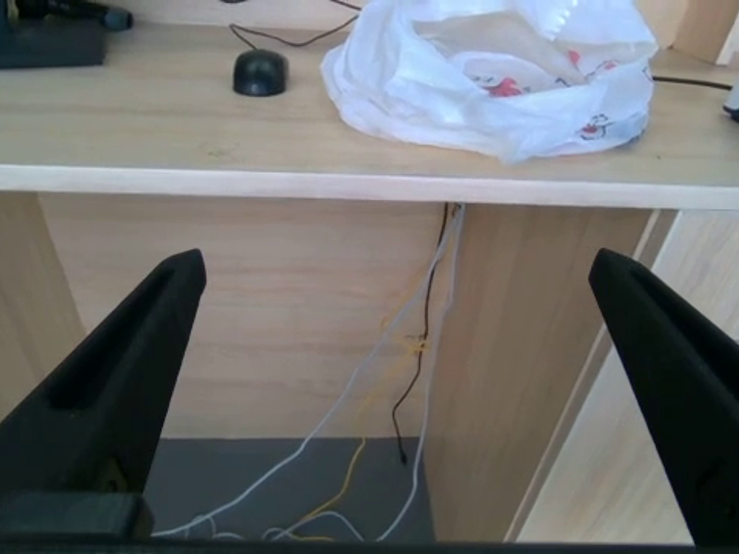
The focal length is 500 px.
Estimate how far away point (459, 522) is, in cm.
86.7
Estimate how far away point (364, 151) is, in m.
0.37
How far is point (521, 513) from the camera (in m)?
0.61
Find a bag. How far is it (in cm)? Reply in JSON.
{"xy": [510, 79], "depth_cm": 49.4}
